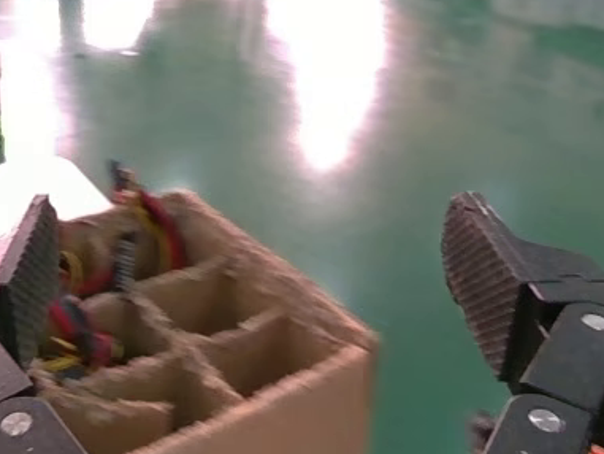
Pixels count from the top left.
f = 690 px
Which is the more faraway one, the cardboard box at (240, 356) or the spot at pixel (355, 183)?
The spot at pixel (355, 183)
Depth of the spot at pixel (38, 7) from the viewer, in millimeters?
Around 4888 millimeters
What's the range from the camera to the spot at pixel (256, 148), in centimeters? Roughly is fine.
Around 323 centimeters
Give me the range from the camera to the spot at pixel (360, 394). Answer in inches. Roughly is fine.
Around 19 inches
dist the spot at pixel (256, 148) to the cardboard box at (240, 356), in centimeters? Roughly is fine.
Around 276 centimeters
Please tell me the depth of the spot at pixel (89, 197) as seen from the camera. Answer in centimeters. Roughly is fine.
Around 112 centimeters
